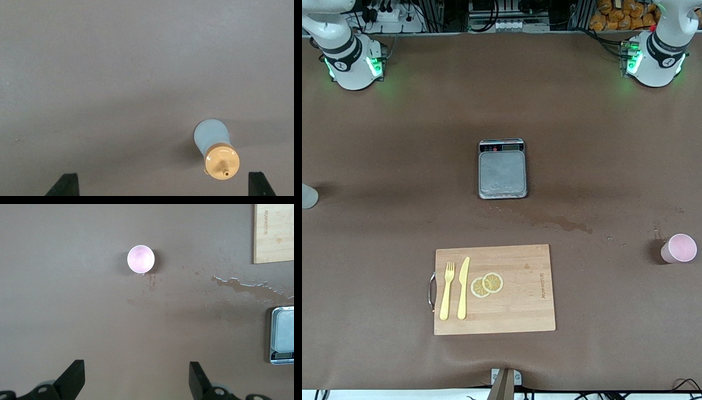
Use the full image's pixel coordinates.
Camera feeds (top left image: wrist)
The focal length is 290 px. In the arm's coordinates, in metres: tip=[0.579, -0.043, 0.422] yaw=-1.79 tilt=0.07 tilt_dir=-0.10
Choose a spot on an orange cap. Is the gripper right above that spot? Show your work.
Orange cap: at (222, 161)
Spot straight below the gripper: (178, 90)
Error right in the picture ≈ 0.068 m
Error up in the picture ≈ -0.090 m
Picture right, in the arm's axes = (cos(yaw), sin(yaw)) = (cos(-1.79), sin(-1.79)) = (-0.217, -0.976)
Picture up, in the arm's axes = (-sin(yaw), cos(yaw)) = (0.976, -0.217)
Move = error right · picture right + error up · picture up = 0.068 · (-0.217, -0.976) + (-0.090) · (0.976, -0.217) = (-0.103, -0.047) m
New position = tip + move = (0.579, -0.043) + (-0.103, -0.047) = (0.476, -0.090) m
Length of the move = √((-0.103)² + (-0.047)²) = 0.113 m
Lined up (within 0.02 m)? 0.113 ≥ 0.02, so no
